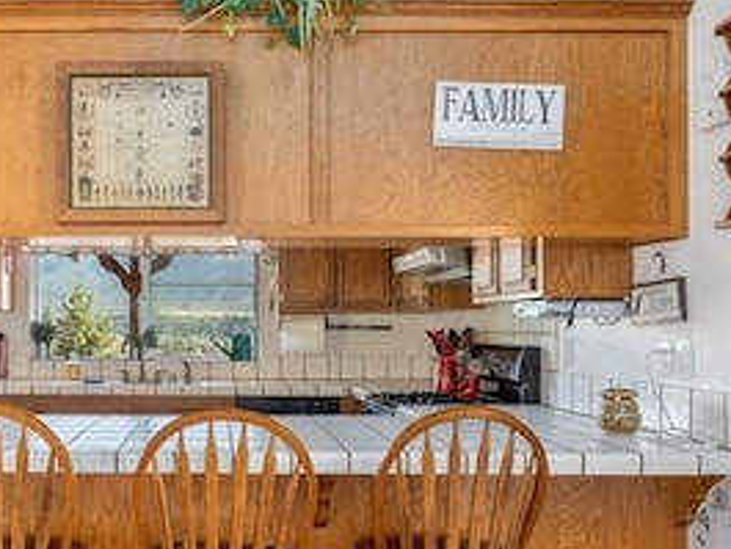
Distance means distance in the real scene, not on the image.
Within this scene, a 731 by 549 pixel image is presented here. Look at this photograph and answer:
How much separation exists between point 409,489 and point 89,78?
149 centimetres

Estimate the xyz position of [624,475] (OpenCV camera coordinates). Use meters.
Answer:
(0.70, 0.57, 2.41)

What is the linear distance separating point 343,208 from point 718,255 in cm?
105

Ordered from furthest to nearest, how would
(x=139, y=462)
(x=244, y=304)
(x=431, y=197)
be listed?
(x=244, y=304), (x=431, y=197), (x=139, y=462)

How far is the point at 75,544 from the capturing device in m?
2.01

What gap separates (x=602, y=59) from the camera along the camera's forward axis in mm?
2637

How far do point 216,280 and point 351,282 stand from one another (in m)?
0.91

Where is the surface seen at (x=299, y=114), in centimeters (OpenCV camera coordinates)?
(-22, -47, 243)

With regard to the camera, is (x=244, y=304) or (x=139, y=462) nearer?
(x=139, y=462)

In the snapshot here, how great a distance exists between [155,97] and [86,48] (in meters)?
0.26

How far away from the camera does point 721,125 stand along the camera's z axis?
8.22 ft

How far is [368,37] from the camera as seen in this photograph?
2.49 meters

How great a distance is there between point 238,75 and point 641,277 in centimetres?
149

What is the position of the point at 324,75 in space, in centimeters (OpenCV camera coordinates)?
(-14, -59, 245)

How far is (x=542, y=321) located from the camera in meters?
3.63

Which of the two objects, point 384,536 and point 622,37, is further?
point 622,37

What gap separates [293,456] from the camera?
2.02 meters

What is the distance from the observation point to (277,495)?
7.20 ft

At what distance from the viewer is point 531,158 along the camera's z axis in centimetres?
258

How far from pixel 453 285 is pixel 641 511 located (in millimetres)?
2031

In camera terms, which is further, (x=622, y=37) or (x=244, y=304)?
(x=244, y=304)

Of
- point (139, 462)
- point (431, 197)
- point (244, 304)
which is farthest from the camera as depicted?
point (244, 304)

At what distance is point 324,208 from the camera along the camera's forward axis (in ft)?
8.02
